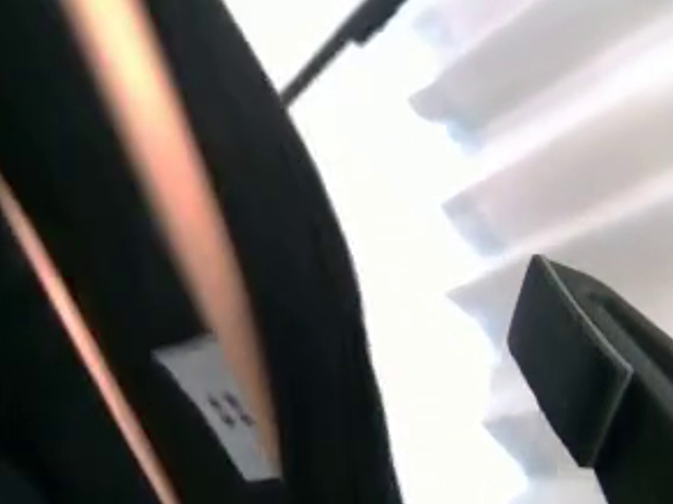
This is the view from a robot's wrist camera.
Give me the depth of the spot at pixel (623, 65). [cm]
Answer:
~127.0 centimeters.
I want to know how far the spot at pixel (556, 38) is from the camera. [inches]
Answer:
~53.8 inches.
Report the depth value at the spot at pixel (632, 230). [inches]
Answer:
~49.0 inches.
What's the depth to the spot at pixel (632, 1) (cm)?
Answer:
~125.9 centimeters.
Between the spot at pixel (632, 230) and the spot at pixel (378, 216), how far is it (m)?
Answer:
~0.433 meters.
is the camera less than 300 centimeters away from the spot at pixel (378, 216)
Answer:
Yes.
